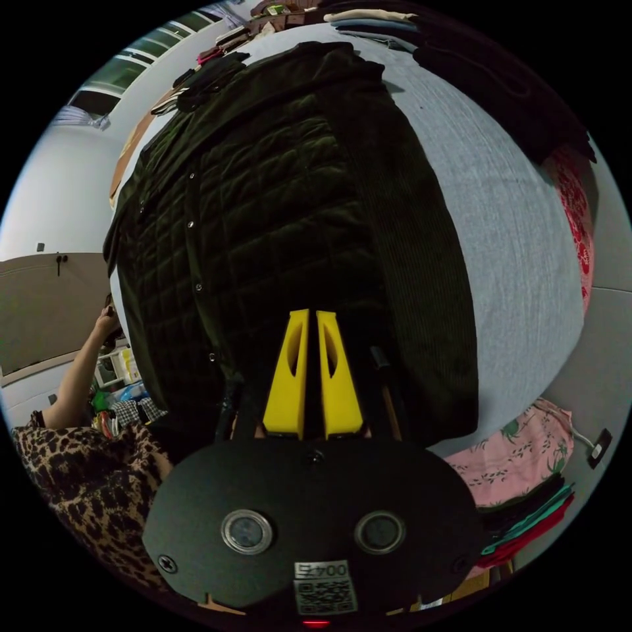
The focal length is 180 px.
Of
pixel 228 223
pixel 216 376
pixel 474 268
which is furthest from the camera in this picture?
pixel 216 376

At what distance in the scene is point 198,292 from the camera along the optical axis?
0.678ft

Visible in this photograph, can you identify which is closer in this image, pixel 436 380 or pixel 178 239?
pixel 436 380

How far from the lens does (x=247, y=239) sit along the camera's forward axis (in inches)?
7.06

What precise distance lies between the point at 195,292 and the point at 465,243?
1.031 ft

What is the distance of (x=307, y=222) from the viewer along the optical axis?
0.161 metres

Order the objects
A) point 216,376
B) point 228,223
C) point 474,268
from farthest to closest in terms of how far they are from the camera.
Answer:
point 216,376 > point 228,223 > point 474,268

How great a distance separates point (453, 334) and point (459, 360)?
2.8 centimetres

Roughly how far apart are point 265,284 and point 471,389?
0.796ft

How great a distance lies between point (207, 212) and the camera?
0.187 metres

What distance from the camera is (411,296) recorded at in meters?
0.150

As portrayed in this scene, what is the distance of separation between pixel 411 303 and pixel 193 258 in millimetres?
260

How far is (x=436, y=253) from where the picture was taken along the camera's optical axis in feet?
0.446

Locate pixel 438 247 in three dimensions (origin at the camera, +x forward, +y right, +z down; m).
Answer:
(0.135, 0.107, -0.065)

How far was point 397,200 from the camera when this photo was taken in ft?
0.452

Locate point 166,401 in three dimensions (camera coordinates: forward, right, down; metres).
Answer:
(0.288, -0.322, 0.170)

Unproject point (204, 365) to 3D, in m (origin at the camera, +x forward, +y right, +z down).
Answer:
(0.227, -0.161, 0.063)

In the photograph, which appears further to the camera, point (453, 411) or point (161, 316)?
point (161, 316)

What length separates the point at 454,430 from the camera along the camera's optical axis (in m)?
0.151

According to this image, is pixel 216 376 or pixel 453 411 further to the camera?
pixel 216 376

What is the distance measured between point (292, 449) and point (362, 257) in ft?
0.496

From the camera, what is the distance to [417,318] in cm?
15.0

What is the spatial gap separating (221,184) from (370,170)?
181 mm
